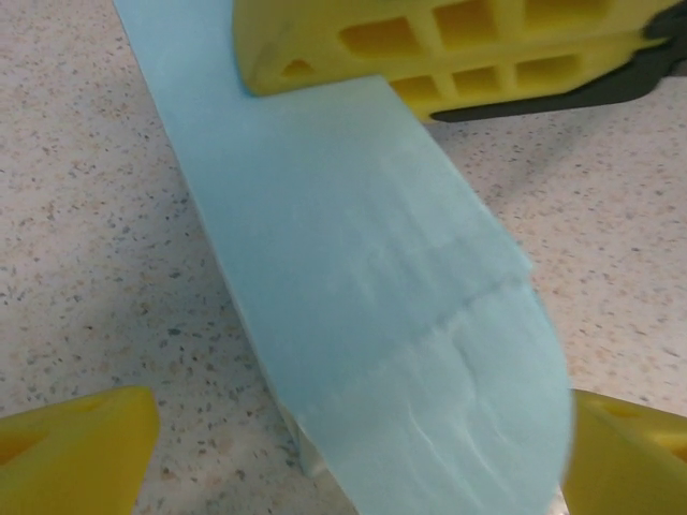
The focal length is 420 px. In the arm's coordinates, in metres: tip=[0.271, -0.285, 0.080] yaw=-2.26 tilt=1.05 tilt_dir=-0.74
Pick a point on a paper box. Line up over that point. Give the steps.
Paper box: at (354, 268)
Going straight down, the gripper lands at: (349, 410)
Offset right in the picture: about -0.003 m
Offset up in the picture: about 0.011 m
Picture right, in the arm's axes = (cos(yaw), sin(yaw)) = (cos(-2.26), sin(-2.26)) = (-0.636, -0.772)
Picture up, in the arm's axes = (-sin(yaw), cos(yaw)) = (0.772, -0.636)
Move = offset right * picture right + offset up * picture up = -0.003 * (-0.636, -0.772) + 0.011 * (0.772, -0.636) = (0.010, -0.005) m
Goal = tip + move = (0.271, -0.285) + (0.010, -0.005) = (0.281, -0.290) m
Length of the move = sqrt(0.010^2 + (-0.005)^2) = 0.011 m
Lined up to begin with (within 0.02 m)? 0.011 < 0.02, so yes
